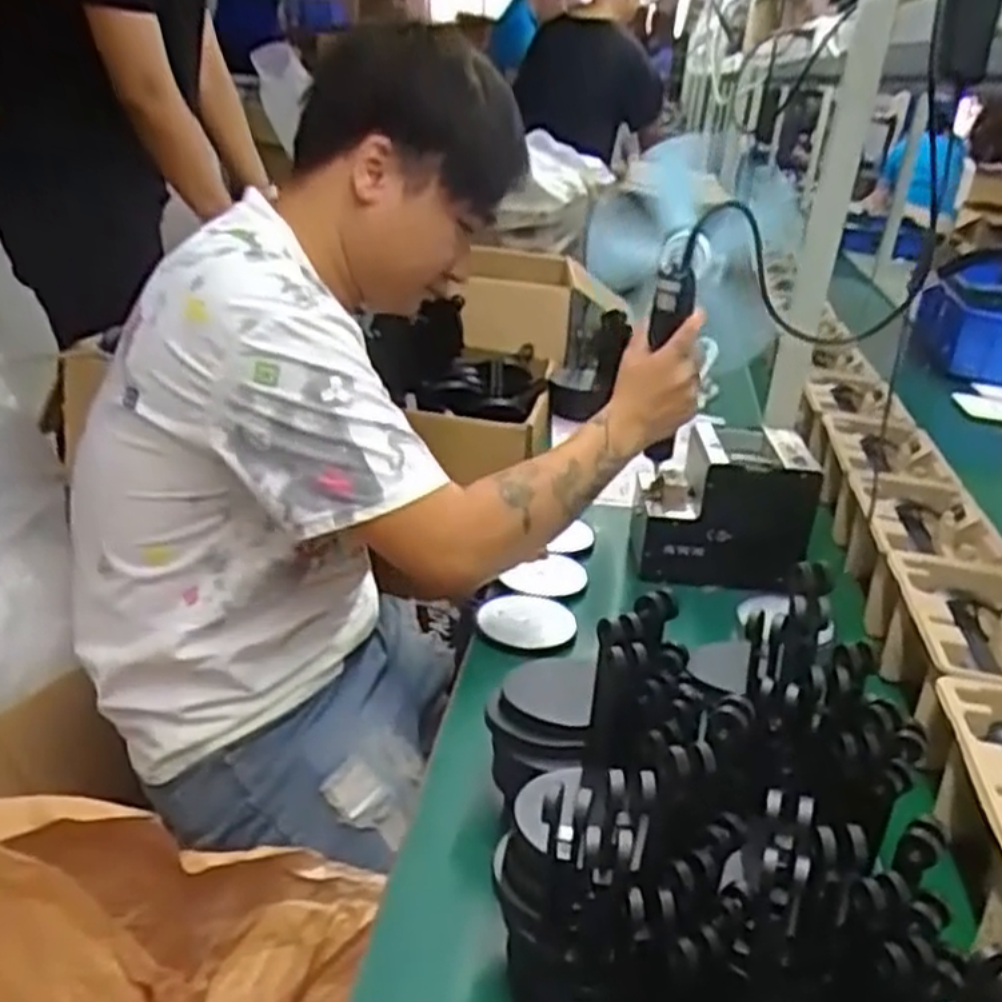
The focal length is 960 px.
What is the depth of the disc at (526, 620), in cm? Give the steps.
Edge pixels: (475, 618), (576, 632)
True span ~ 10.2 cm
Span in the image = sqrt((576 - 475)**2 + (632 - 618)**2) = 102 px
Depth = focal length * true span / span in the image = 960 * 10.2 / 102 = 96.0 cm
